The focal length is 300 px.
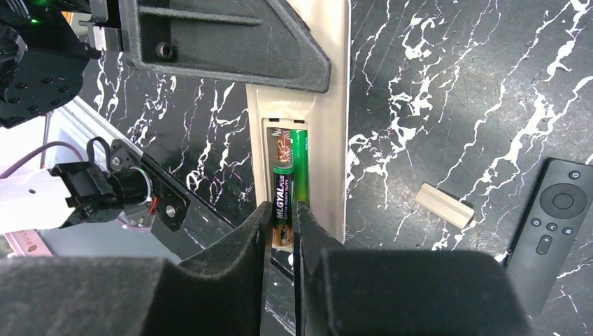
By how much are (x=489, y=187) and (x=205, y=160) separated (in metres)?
0.368

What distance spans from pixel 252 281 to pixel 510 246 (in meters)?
0.312

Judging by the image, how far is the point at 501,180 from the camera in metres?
0.293

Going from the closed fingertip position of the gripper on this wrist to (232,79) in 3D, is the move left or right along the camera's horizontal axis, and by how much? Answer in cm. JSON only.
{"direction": "left", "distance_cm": 1.9}

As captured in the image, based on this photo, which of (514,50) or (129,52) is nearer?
(129,52)

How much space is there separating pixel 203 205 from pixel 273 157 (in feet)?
1.188

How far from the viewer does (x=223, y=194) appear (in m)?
0.455

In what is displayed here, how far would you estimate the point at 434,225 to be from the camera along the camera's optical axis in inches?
12.90

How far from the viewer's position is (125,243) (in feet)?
1.945

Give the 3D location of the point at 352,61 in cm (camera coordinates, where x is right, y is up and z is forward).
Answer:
(6.2, 12.1, 33.6)

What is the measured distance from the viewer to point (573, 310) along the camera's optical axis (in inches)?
11.23

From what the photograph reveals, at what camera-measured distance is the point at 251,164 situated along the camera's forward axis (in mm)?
422

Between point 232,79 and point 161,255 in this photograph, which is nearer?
point 232,79

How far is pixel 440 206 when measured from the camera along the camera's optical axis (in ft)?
1.044

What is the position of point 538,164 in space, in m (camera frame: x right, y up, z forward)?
(0.223, 0.006, 0.278)

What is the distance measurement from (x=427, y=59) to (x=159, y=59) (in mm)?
266

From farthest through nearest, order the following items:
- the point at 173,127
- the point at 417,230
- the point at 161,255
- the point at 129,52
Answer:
the point at 161,255
the point at 173,127
the point at 417,230
the point at 129,52

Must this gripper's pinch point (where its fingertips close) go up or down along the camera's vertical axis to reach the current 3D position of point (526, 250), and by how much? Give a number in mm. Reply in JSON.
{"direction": "down", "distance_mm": 58}

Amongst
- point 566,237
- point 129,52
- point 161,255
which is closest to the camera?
point 129,52

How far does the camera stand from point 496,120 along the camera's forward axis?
286mm

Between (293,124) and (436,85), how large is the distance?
0.751 ft

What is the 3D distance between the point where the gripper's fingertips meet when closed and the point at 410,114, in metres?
0.227

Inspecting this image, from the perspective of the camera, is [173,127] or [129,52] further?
[173,127]

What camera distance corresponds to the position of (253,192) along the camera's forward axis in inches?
16.91

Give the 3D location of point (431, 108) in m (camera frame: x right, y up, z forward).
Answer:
(0.138, 0.064, 0.310)

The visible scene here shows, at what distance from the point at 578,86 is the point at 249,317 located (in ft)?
1.073

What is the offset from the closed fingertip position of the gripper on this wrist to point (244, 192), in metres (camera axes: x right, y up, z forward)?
(-0.068, -0.013, 0.287)
